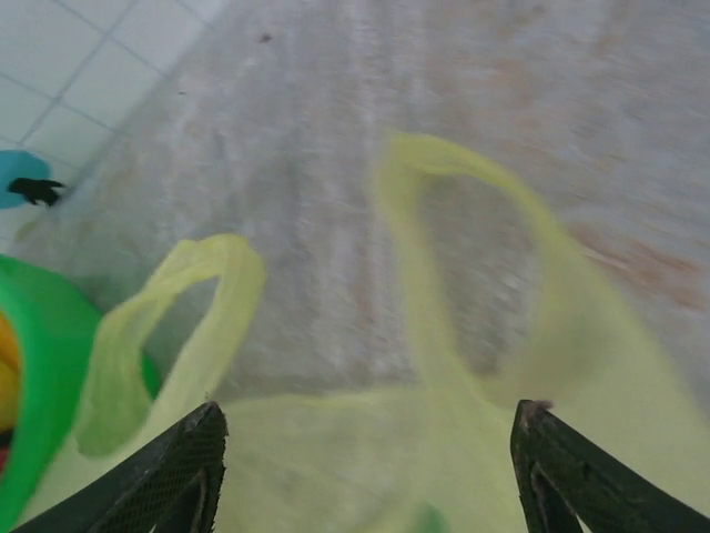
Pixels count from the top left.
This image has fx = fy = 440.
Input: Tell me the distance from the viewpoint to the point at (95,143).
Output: Depth: 42.1 centimetres.
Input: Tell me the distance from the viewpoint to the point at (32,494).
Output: Depth: 19.7 centimetres.
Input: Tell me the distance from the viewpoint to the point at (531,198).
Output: Depth: 19.9 centimetres.
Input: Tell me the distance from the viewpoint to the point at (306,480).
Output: Depth: 22.5 centimetres.
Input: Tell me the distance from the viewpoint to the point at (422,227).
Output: Depth: 22.3 centimetres.
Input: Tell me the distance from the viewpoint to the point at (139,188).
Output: Depth: 35.1 centimetres.
